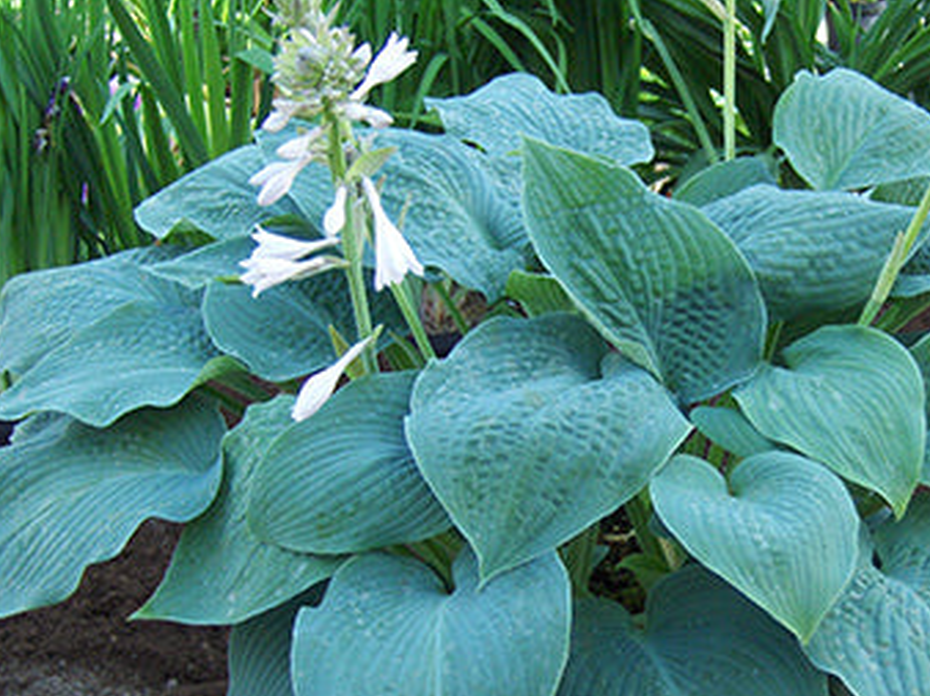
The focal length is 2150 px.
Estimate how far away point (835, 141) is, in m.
1.562
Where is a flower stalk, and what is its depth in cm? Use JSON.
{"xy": [353, 169], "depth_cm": 118.9}
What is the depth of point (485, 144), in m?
1.553
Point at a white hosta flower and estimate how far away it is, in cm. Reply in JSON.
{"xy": [389, 243], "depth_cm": 119.6}
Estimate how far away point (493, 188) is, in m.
1.515
